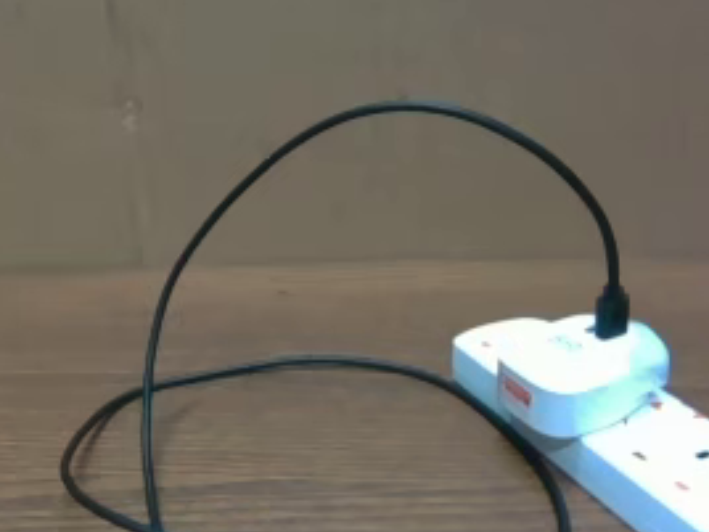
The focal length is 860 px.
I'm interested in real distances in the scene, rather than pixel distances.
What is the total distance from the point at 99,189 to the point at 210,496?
303 mm

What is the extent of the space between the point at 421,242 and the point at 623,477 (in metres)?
0.283

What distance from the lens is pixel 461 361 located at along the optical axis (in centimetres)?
46.8

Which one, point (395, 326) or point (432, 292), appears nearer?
point (395, 326)

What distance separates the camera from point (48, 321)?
0.560 metres

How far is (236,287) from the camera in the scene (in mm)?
607

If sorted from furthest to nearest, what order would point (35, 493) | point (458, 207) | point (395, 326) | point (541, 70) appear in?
1. point (458, 207)
2. point (541, 70)
3. point (395, 326)
4. point (35, 493)

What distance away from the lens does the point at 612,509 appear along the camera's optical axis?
0.388 metres

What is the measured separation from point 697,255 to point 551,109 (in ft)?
0.469

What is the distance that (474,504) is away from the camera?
39.6 cm

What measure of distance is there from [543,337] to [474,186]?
214 mm

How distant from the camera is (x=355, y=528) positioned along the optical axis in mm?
379

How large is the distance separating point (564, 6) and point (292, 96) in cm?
17.6

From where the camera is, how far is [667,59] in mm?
582

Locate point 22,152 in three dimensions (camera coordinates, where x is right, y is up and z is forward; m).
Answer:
(-0.246, 0.085, 0.608)

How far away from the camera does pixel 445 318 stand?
21.87 inches

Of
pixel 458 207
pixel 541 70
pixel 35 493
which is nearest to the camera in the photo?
pixel 35 493

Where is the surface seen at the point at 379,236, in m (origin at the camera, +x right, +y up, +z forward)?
(0.015, 0.020, 0.632)

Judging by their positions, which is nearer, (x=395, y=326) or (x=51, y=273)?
(x=395, y=326)

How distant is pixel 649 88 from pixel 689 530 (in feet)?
1.057

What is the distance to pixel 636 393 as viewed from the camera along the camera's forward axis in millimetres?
404

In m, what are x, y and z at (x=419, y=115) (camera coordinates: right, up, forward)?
(0.040, 0.100, 0.597)

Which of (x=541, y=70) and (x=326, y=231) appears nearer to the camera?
(x=541, y=70)
